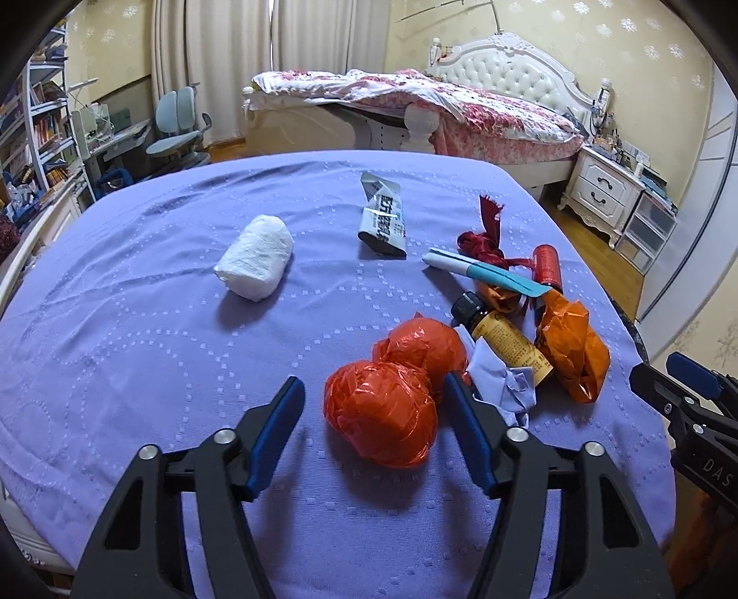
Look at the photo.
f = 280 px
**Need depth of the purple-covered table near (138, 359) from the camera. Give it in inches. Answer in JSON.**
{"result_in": 5.3}

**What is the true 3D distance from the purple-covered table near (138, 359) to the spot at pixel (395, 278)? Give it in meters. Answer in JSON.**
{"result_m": 0.185}

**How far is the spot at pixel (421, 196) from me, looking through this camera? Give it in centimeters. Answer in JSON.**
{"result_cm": 27.6}

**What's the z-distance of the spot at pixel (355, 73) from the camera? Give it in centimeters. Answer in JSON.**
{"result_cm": 160.2}

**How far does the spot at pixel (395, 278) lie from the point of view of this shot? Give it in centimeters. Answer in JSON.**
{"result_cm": 19.3}

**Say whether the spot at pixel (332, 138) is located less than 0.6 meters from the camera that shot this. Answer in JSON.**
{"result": false}

